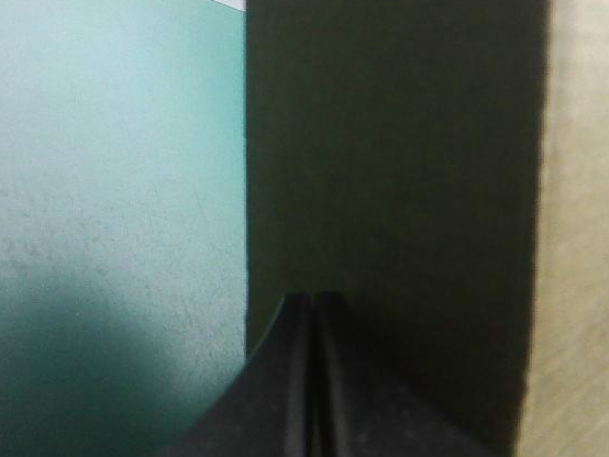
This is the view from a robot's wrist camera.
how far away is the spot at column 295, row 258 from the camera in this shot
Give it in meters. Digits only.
0.140
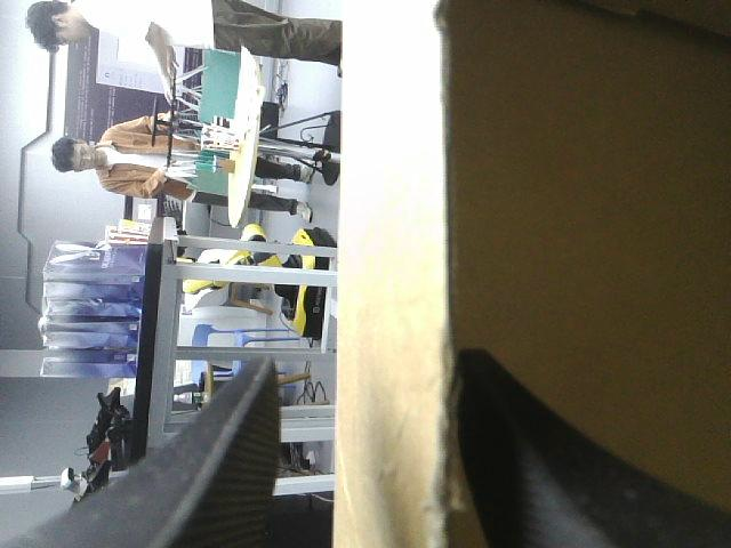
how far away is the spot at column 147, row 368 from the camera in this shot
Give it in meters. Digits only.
1.739
